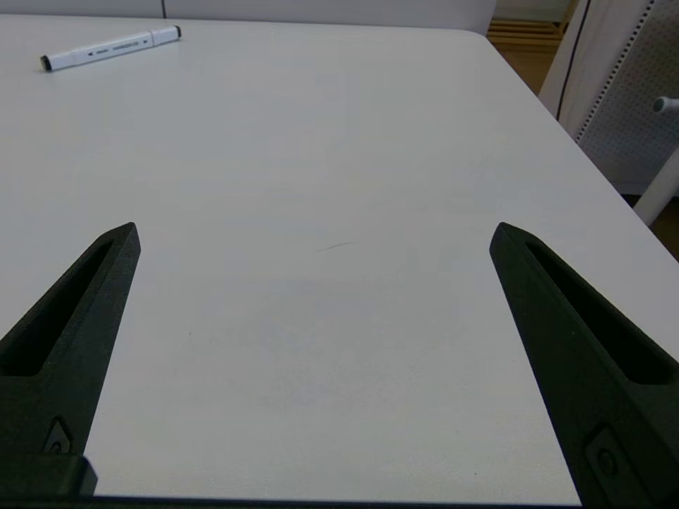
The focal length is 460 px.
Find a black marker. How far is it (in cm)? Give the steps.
Location: (109, 48)
Endpoints: (43, 65), (179, 32)
Size in the image = √((179 - 43)² + (65 - 32)²) = 140 px
True size ≈ 16.7 cm
Distance = focal length × true size / size in the image = 460 × 16.7 / 140 = 54.9 cm
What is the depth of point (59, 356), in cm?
8.0
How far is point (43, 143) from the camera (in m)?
0.396
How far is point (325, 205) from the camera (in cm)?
34.9
